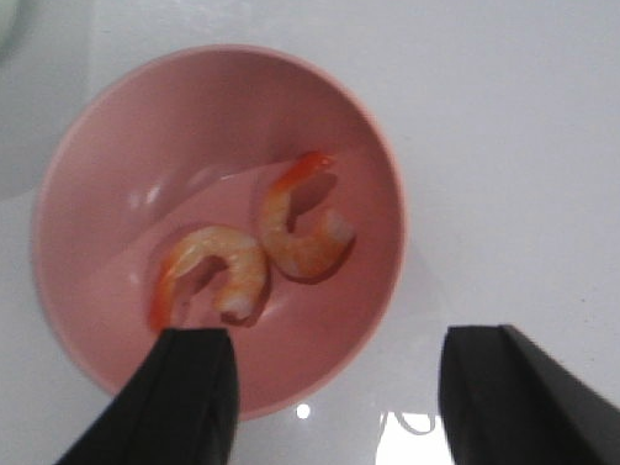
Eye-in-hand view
### If you measured from the camera, would the pink bowl @ (81, 174) or pixel (136, 22) be closer?
the pink bowl @ (81, 174)

### what depth is pixel (550, 316) at
Use centimeters. No need to be exact.
27 cm

### How far from the camera would you say pixel (429, 360) is? Use centimeters. No need to be exact.
27 cm

### Distance of pixel (249, 307) from camera < 11 cm? Yes or no?
no

### What's the z-distance of pixel (176, 122) from the camera? Use centimeters. No need to be exact.
26 cm

### what is distance of pixel (40, 365) to the camera
Use centimeters. No need to be exact.
28 cm

